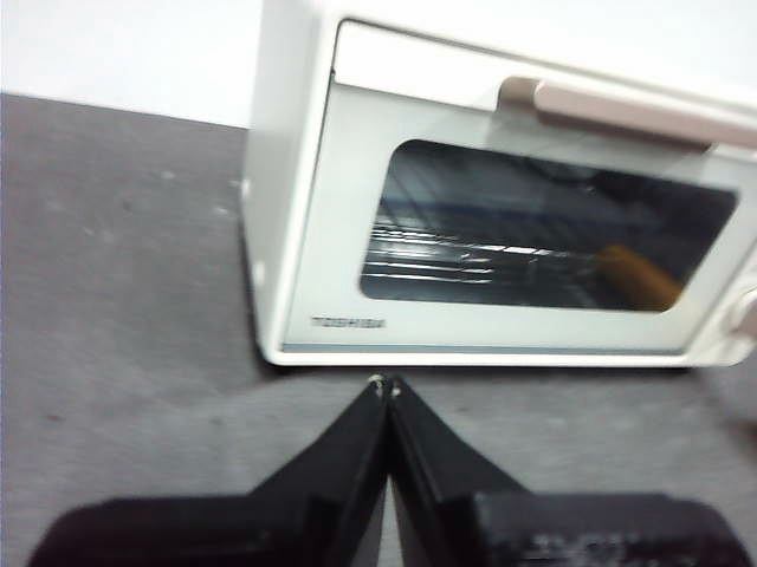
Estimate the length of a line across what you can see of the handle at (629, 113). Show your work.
Actual span ≈ 1.4 cm
Edge pixels: (627, 128), (631, 99)
Span in the image = √((631 - 627)² + (128 - 99)²) = 29 px
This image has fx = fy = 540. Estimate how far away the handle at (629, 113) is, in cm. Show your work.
Depth = focal length × actual span / span in the image = 540 × 1.4 / 29 = 26.1 cm
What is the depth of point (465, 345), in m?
0.334
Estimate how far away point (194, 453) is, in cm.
26.2
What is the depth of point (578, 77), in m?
0.247
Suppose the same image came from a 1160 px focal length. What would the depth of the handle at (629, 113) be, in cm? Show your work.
Depth = focal length × actual span / span in the image = 1160 × 1.4 / 29 = 56.0 cm
